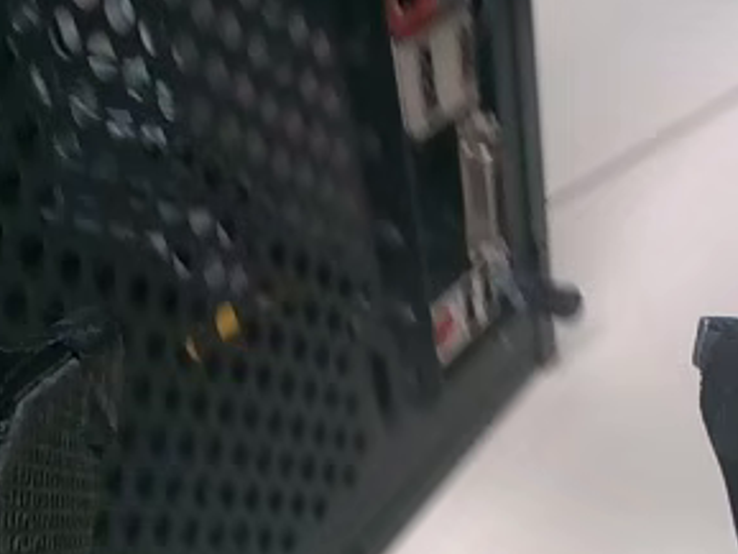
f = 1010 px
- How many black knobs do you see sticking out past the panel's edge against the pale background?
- One
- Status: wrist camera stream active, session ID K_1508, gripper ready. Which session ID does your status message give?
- The session ID is K_1508.
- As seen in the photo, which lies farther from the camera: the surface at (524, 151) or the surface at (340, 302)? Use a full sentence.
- Measured from the camera, the farther of the surface at (524, 151) and the surface at (340, 302) is the surface at (524, 151).
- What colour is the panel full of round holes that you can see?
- Dark grey, nearly black
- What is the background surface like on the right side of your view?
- A plain, pale whitish surface
